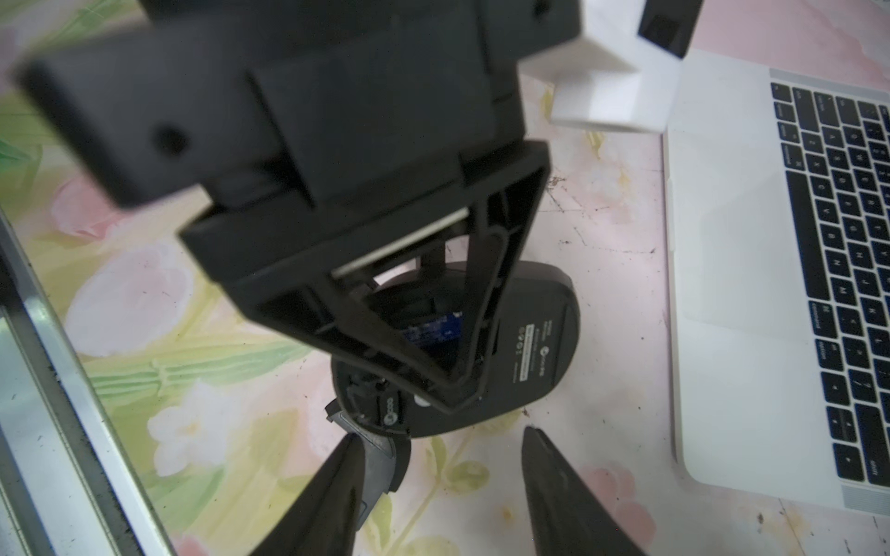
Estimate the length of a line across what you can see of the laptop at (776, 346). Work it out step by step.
Real span ≈ 30.8 cm
Edges: (776, 69), (776, 496)
Span in the image = 496 − 69 = 427 px
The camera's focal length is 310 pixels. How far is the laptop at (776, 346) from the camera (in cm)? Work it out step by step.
Distance = focal length × real span ÷ span in the image = 310 × 30.8 ÷ 427 = 22.4 cm
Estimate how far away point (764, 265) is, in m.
0.21
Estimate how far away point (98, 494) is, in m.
0.16
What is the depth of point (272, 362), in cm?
18.0
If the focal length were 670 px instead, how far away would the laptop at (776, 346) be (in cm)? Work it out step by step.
Distance = focal length × real span ÷ span in the image = 670 × 30.8 ÷ 427 = 48.3 cm
